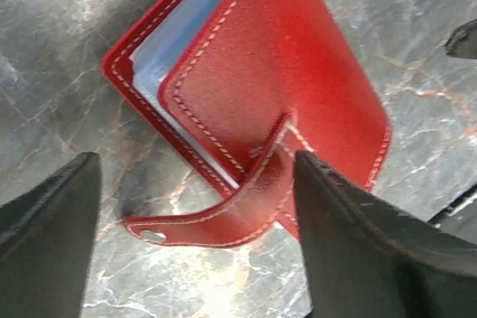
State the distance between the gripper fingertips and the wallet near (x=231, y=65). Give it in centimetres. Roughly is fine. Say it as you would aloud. three centimetres
